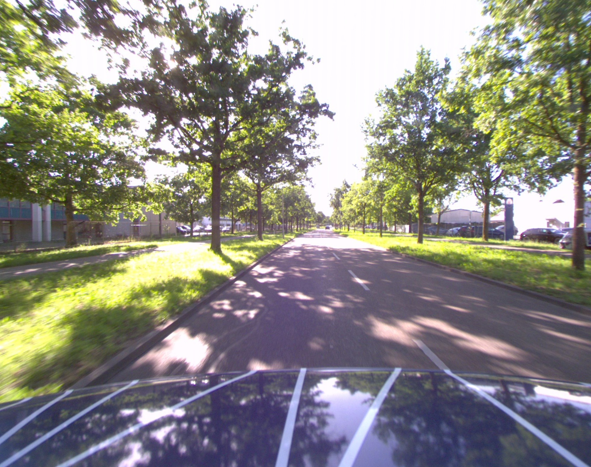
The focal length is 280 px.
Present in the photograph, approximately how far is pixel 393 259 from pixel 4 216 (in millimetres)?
39315

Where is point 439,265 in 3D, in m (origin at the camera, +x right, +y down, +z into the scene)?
(5.76, 1.25, 10.96)

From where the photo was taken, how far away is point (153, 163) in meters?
12.5

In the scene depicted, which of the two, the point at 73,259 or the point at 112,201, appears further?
the point at 112,201

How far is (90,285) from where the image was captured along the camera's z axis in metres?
7.72

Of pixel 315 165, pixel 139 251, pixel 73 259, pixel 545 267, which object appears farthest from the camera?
pixel 315 165

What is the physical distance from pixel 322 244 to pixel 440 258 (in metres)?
12.3

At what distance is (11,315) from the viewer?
534 cm

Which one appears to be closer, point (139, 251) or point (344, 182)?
point (139, 251)

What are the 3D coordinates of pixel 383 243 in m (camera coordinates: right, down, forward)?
(6.74, 0.79, 21.09)

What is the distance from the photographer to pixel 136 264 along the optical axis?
35.3 feet

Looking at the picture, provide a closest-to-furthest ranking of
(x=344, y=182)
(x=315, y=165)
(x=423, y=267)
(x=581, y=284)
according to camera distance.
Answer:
1. (x=581, y=284)
2. (x=423, y=267)
3. (x=315, y=165)
4. (x=344, y=182)

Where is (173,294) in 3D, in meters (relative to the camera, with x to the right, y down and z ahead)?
(-2.76, 1.39, 6.48)

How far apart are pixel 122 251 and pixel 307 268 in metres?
11.1

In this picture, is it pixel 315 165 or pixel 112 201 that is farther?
pixel 315 165

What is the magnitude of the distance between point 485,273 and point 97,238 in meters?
47.7

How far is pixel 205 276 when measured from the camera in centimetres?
857

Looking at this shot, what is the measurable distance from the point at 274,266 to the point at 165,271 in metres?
4.11

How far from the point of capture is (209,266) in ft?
35.5

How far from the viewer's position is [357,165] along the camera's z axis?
21.7 m

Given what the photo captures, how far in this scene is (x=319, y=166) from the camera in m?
26.5

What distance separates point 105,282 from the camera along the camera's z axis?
824 centimetres

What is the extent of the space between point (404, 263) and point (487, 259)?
334 centimetres
